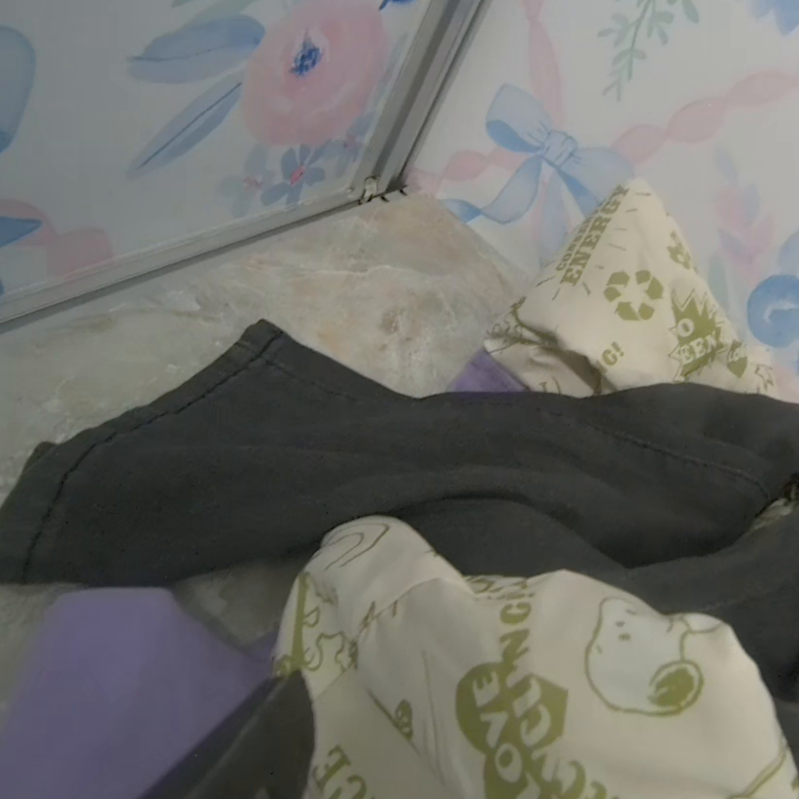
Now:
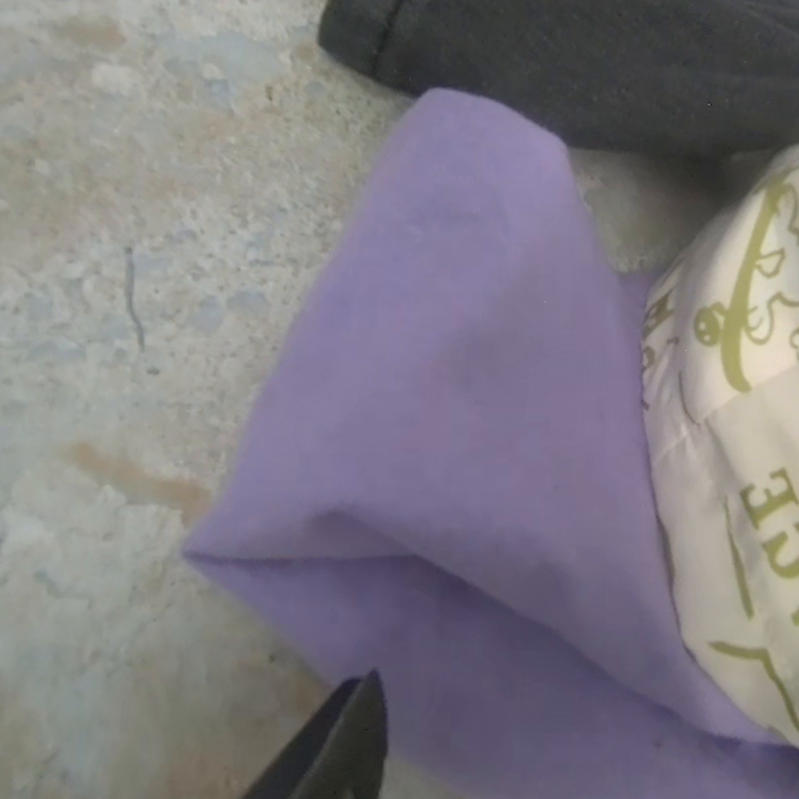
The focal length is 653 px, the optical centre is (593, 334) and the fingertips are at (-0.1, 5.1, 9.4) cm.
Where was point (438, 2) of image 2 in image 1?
[67, 526]
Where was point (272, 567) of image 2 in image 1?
out of view
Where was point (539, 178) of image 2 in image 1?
[148, 622]
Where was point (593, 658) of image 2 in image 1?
out of view
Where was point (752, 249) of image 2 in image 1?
[299, 613]
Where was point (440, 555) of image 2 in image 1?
out of view
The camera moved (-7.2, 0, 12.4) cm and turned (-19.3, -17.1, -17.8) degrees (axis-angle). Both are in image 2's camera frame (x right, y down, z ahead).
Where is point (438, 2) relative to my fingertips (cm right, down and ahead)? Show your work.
In image 1: (67, 526)
Lens distortion: small, but non-square pixels can throw off triangulation
Estimated depth: about 14.7 cm
Right of the camera: about -3.5 cm
Down from the camera: about -7.0 cm
From the fingertips = (right, down, depth) - fingertips = (-3.5, -7.0, 14.7) - (-0.1, 5.1, 9.4) = (-3.4, -12.1, 5.3) cm
Between the fingers? no
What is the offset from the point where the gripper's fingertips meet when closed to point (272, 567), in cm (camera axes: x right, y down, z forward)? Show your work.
In image 1: out of view, so can't triangulate
Estimated depth: about 11.5 cm
Right of the camera: about -5.6 cm
Down from the camera: about 3.8 cm
From the fingertips = (right, down, depth) - fingertips = (-5.6, 3.8, 11.5) - (-0.1, 5.1, 9.4) = (-5.5, -1.3, 2.1) cm
Between the fingers? no
